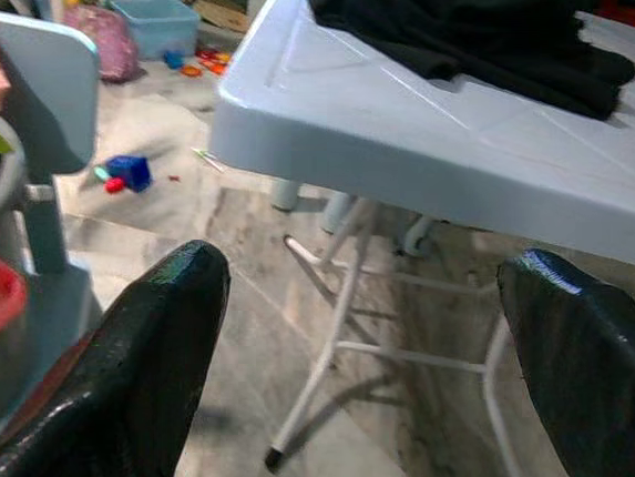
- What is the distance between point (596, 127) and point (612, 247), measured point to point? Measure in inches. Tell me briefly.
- 5.6 inches
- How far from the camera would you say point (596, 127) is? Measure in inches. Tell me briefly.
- 14.7 inches from the camera.
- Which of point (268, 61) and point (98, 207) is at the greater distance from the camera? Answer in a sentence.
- Point (98, 207) is the farther one.
